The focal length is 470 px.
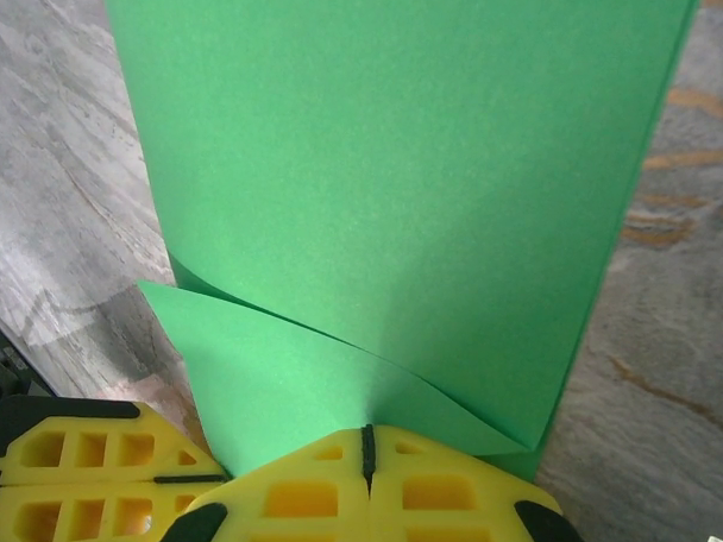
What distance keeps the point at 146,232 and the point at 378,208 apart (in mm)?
87

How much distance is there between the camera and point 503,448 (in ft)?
0.237

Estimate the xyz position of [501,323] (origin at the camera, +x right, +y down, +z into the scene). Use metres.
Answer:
(0.019, 0.007, 0.064)

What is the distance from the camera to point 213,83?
85 mm

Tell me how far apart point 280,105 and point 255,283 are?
4.2cm

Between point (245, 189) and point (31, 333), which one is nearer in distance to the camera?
point (245, 189)

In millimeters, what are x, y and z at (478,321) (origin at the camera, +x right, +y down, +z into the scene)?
(17, 7, 66)

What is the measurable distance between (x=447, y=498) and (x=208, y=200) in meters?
0.075

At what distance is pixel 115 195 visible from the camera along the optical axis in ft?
0.445

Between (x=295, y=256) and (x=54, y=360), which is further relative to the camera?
(x=54, y=360)

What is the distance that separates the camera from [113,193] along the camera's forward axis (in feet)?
0.448

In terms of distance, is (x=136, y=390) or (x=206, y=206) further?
(x=136, y=390)

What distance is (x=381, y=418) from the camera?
90mm

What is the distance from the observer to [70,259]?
7.51 inches

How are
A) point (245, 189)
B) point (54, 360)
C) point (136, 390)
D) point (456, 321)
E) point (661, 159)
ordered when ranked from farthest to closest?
point (54, 360), point (136, 390), point (245, 189), point (456, 321), point (661, 159)

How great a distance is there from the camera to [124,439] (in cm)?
14.8

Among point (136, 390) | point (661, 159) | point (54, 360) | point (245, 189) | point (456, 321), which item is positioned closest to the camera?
point (661, 159)

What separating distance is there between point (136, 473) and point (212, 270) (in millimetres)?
76

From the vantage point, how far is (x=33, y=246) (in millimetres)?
225

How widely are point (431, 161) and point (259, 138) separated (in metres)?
0.035

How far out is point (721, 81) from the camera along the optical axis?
0.040 m

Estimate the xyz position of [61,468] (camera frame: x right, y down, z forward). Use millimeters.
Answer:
(-88, 58, 135)

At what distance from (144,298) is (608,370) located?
0.140 metres
